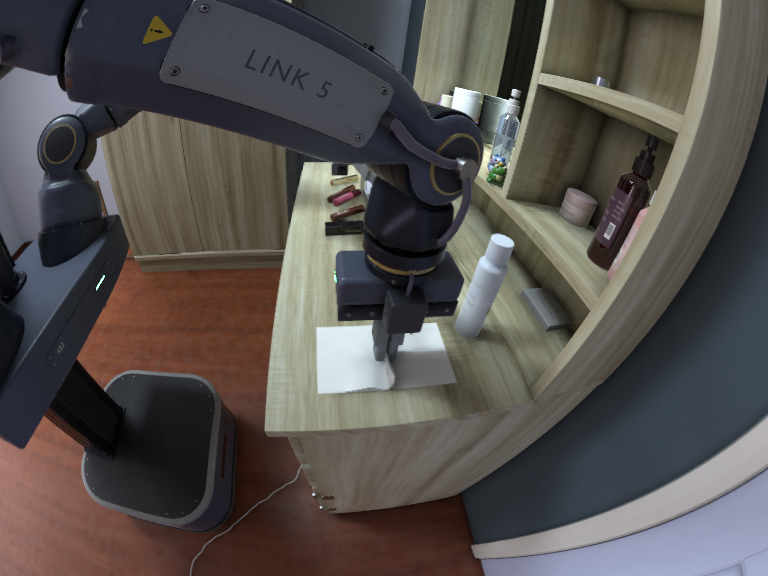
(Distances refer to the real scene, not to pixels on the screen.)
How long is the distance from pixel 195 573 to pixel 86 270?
923mm

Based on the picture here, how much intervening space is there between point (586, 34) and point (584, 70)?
5.2 cm

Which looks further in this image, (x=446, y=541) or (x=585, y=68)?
(x=446, y=541)

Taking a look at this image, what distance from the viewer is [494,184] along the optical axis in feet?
1.37

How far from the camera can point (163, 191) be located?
46.30 inches

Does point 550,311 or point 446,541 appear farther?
point 446,541

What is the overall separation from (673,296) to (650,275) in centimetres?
10.8

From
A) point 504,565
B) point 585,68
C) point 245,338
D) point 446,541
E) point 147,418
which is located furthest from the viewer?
point 245,338

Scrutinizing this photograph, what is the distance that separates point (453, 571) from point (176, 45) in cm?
114.6

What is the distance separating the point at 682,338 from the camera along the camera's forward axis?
239mm

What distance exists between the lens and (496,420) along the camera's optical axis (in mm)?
341

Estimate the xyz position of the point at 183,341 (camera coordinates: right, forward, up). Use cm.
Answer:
(-91.6, 115.8, -24.4)

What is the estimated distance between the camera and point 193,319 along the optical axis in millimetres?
1263

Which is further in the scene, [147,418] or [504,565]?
[147,418]

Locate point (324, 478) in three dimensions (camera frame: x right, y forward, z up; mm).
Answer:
(-95, 412, -305)

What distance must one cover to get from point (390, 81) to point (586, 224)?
0.36m

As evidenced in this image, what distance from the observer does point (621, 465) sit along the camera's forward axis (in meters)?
0.30

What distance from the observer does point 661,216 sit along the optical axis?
0.16m

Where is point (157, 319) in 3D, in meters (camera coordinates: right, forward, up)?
(-1.139, 1.219, -0.158)

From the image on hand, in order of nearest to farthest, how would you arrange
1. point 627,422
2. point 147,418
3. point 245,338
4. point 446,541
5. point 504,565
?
1. point 627,422
2. point 504,565
3. point 147,418
4. point 446,541
5. point 245,338

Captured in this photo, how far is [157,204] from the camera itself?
3.966 feet

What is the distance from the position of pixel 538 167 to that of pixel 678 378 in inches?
13.30

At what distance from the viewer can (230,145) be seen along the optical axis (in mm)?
1127
